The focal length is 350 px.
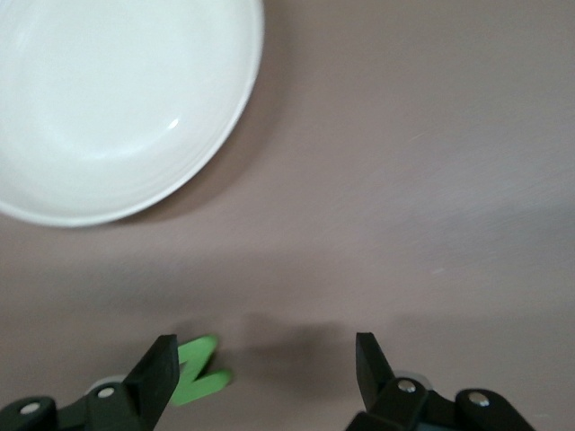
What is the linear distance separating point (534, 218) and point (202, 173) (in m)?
0.185

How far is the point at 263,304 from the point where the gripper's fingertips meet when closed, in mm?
33

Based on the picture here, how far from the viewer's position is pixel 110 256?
0.678 ft

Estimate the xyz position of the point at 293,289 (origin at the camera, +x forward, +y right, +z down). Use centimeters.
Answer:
(19.4, 0.2, 4.0)

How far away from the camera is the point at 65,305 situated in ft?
0.680

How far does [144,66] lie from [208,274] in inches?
5.23

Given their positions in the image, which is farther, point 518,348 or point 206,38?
point 206,38

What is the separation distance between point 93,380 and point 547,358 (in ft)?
0.820

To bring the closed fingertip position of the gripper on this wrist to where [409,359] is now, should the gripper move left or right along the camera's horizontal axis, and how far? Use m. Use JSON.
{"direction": "right", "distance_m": 0.075}

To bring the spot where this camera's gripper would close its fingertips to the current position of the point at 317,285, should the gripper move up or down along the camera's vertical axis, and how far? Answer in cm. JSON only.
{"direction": "up", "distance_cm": 2.2}

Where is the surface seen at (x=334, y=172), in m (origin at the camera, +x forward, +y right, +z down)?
(0.197, 0.025, -0.025)

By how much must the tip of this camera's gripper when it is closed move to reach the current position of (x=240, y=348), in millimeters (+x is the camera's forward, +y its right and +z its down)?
(30, -17, 14)

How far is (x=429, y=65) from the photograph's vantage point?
197 millimetres

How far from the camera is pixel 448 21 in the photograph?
0.198 m

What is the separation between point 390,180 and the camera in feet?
0.636

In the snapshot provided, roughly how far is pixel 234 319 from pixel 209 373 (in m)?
0.032

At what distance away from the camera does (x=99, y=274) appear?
0.206 metres

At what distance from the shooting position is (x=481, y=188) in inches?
7.43

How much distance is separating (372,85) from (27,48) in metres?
0.219

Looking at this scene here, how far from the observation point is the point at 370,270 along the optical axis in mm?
191

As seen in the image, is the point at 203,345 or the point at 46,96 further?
the point at 46,96

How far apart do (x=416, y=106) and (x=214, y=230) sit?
0.444 feet

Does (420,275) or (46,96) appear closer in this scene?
(420,275)

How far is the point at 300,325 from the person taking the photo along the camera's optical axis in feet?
0.628

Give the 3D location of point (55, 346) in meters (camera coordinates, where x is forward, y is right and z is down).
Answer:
(0.206, -0.140, 0.077)
